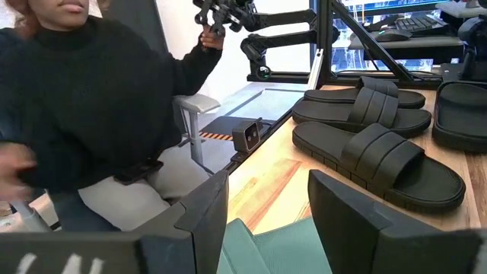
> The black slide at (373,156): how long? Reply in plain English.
Measured end to end, the black slide at (373,156) is approximately 10 inches.
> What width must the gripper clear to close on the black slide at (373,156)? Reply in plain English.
From the image, the width of the black slide at (373,156) is estimated at 3 inches.
